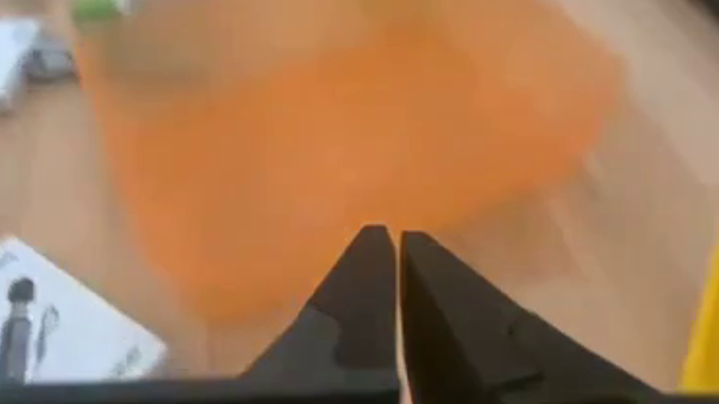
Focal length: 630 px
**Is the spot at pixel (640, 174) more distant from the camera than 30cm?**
yes

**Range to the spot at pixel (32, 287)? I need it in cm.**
That's 30.0cm.

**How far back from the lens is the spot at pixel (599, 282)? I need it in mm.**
Approximately 322mm.

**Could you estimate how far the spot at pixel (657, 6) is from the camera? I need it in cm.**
That's 47.4cm.

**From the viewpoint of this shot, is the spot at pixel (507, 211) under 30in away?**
yes

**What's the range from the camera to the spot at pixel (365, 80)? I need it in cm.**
Looks like 41.9cm.

